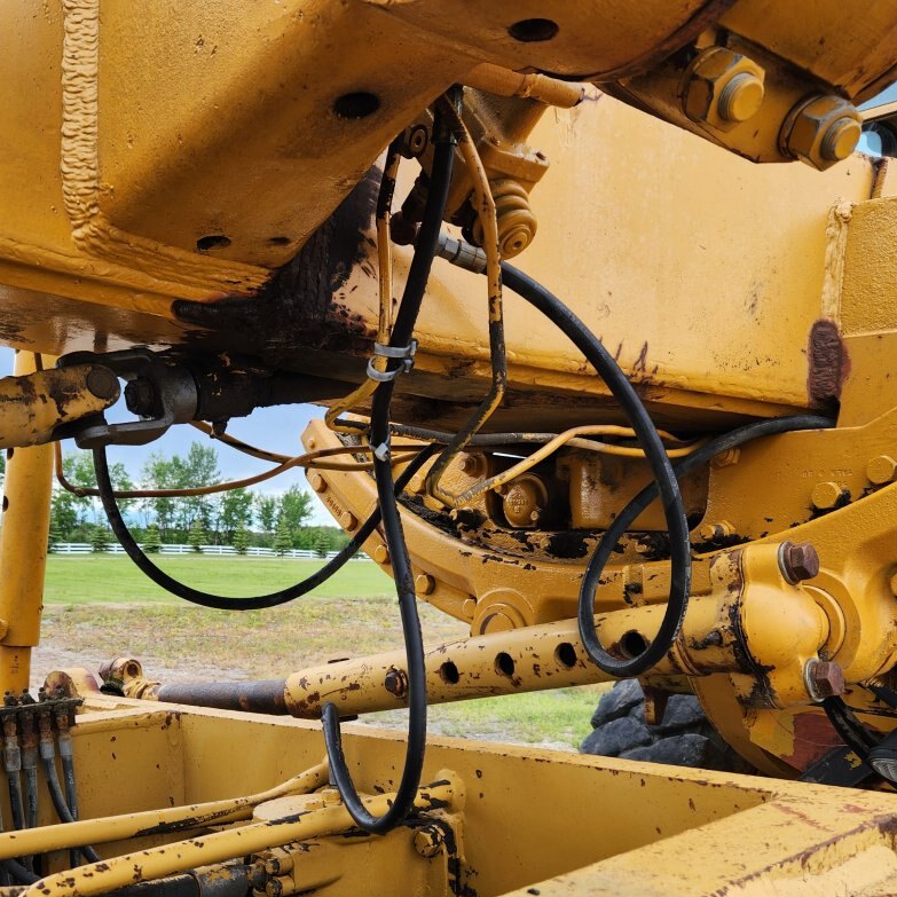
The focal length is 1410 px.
In this image, the depth of the metal pipe at (166, 866) is roughly 148cm.
